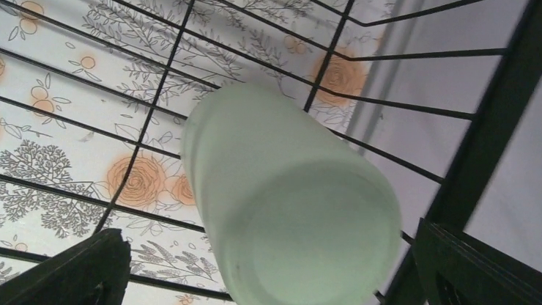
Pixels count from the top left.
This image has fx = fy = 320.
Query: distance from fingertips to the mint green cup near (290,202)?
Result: 13 mm
